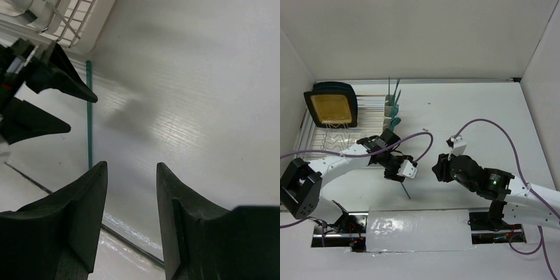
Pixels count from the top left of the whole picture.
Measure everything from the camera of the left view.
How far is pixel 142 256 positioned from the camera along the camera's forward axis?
0.29m

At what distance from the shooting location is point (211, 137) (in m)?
0.29

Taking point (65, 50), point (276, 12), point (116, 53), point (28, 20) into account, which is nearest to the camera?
point (28, 20)

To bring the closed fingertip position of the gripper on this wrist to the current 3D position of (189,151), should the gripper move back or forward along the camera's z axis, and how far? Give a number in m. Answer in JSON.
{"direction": "forward", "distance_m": 0.147}

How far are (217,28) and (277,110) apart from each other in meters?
0.13

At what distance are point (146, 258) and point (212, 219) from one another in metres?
0.29

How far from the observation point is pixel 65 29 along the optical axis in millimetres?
280

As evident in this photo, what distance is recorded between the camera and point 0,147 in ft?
0.51

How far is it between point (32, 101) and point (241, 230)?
1.368 ft

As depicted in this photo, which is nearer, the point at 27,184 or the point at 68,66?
the point at 68,66

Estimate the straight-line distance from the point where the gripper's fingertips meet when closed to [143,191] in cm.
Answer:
16.8

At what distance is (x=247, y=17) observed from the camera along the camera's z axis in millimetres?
295

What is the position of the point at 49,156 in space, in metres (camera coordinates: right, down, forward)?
(-0.145, 0.026, 0.364)

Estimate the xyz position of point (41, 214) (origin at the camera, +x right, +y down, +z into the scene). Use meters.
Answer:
(-0.028, 0.021, 0.064)

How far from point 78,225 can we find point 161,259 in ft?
0.80

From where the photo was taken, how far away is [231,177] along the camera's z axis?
0.28 metres

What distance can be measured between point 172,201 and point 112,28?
0.34 metres

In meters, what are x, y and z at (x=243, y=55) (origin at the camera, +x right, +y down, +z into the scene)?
(0.134, -0.108, 0.290)

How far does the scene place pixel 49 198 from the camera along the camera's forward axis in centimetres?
8.8

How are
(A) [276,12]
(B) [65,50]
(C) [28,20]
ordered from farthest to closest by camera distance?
1. (B) [65,50]
2. (A) [276,12]
3. (C) [28,20]

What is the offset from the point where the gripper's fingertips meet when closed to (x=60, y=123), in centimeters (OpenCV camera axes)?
(-9.3, -3.9, 13.8)

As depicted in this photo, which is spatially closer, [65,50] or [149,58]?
[149,58]

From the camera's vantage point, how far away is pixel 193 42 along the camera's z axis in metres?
0.31

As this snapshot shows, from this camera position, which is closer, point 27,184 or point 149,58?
point 149,58

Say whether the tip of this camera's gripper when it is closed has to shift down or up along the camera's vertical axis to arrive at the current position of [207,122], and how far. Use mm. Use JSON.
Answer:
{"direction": "up", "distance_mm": 40}

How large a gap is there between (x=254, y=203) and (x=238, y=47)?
196 millimetres

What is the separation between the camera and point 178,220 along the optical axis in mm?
65
